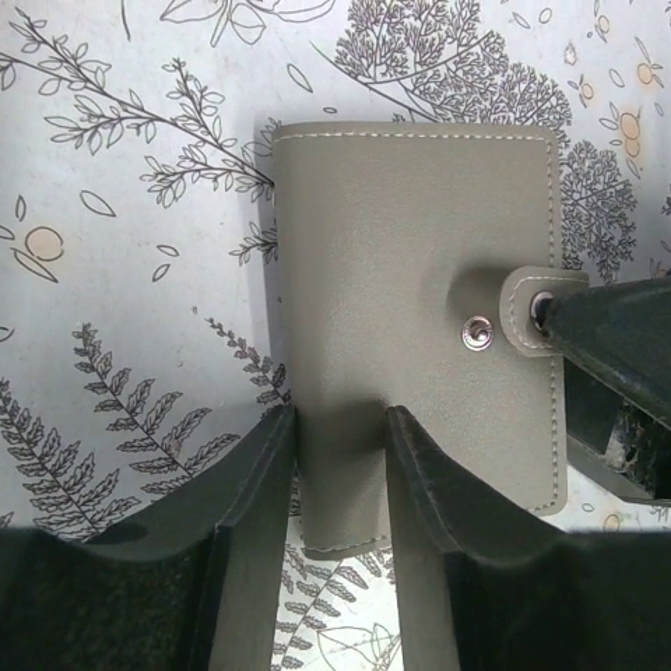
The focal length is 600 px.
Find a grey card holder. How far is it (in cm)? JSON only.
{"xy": [418, 203], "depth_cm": 15.1}
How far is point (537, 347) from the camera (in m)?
0.15
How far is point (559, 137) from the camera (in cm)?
20.2
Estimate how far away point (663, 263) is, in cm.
22.8
